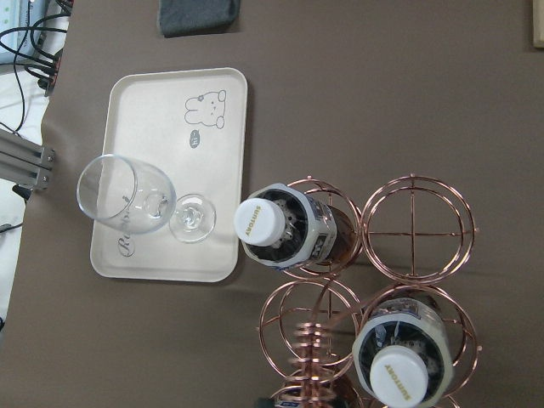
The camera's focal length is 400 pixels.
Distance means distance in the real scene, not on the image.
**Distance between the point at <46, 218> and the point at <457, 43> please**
Roughly 64.0 cm.

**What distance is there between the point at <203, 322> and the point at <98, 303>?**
16.1 cm

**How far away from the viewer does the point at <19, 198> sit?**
It's roughly 74.9 cm from the lens.

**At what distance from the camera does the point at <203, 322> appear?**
Maybe 52.6 cm.

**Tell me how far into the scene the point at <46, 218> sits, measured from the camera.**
60.3 cm or so.

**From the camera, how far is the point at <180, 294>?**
Approximately 54.0 cm.

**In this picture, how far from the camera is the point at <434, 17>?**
I'd say 53.5 cm.

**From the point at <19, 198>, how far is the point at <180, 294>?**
Roughly 43.5 cm.

